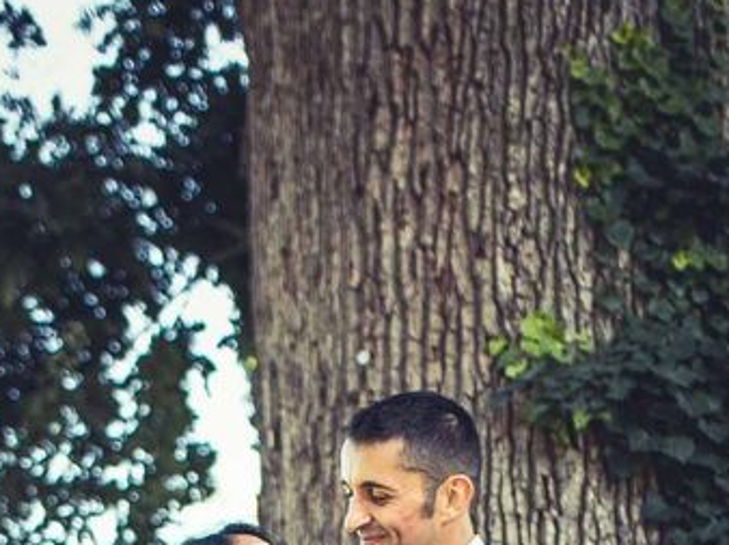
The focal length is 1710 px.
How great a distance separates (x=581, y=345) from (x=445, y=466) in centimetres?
205

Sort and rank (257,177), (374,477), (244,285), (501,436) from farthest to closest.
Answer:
(244,285) → (257,177) → (501,436) → (374,477)

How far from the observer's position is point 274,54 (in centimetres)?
732

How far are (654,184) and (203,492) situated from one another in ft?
17.1

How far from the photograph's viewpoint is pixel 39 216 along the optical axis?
9859mm

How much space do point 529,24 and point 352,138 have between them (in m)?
0.82

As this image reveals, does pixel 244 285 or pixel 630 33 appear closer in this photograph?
pixel 630 33

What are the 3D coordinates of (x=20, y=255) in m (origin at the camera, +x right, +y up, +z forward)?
(-1.99, 0.10, 9.89)

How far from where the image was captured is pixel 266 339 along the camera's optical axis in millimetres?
6898

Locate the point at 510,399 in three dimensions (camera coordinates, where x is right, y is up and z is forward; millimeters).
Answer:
(521, -455, 6096)

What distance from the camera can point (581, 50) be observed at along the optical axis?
6.74 m

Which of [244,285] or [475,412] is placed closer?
[475,412]

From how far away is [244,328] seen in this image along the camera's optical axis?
10824 millimetres

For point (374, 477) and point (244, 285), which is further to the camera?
point (244, 285)

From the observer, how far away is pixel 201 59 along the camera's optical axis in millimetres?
10588

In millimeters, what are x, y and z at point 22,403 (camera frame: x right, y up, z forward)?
(-2104, -809, 10460)

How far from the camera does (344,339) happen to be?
648 cm

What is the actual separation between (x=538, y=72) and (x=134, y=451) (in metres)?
4.89

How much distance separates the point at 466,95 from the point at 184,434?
15.7 ft

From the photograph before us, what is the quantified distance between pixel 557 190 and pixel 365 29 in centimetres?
107

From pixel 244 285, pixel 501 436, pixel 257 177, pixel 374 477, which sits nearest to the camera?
pixel 374 477

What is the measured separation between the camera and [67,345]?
1029cm

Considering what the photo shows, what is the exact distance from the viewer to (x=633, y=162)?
6.60 metres
